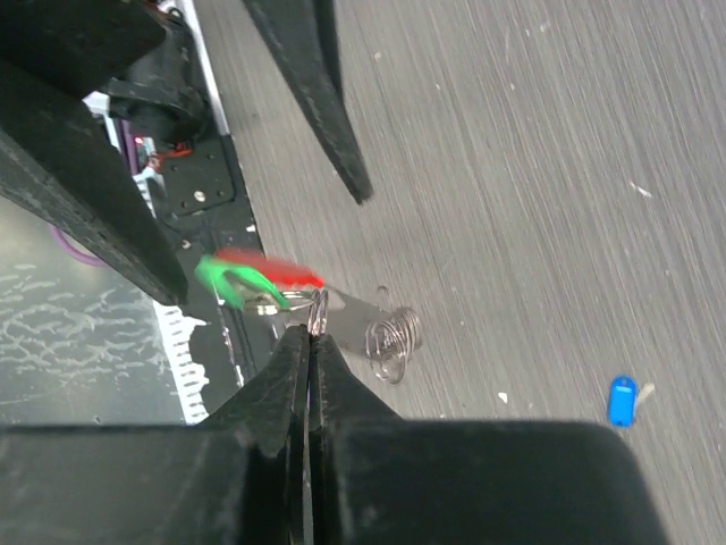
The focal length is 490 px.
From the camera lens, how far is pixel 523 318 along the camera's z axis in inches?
19.58

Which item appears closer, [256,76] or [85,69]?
[85,69]

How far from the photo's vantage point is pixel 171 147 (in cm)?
48.7

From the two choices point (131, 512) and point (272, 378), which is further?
point (272, 378)

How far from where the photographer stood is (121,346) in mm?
497

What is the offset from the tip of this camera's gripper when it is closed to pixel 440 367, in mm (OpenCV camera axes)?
(93, 75, 349)

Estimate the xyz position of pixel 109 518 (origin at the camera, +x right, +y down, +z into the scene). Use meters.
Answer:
(-0.016, 0.015, 0.029)

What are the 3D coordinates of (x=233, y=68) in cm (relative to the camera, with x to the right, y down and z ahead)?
(-13.6, -21.3, 50.5)

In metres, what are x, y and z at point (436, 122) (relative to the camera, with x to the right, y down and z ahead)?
(0.072, -0.151, 0.502)

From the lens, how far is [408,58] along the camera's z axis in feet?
1.652

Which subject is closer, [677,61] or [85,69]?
[85,69]

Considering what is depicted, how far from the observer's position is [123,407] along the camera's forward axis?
0.496 meters

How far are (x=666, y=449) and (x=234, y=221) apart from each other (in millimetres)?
480

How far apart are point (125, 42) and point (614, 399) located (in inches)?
19.91

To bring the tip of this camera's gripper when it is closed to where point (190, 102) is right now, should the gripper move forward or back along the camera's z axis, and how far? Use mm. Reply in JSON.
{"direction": "forward", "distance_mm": 246}

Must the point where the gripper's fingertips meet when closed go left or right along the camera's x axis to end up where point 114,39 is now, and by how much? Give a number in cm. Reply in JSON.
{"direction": "left", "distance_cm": 5.7}

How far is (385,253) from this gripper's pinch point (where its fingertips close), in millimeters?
356

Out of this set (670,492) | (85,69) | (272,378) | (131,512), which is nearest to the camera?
(131,512)

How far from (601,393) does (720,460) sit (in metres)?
0.125

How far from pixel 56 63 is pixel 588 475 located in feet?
0.532

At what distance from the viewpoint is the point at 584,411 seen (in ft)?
1.624

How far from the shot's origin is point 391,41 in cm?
50.4

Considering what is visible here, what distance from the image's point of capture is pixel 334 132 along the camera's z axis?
12.4 centimetres

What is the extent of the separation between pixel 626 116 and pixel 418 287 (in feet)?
0.860

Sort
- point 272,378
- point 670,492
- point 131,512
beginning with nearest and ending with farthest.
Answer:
1. point 131,512
2. point 272,378
3. point 670,492

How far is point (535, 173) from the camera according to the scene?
50.0 cm

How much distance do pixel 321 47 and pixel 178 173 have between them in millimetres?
423
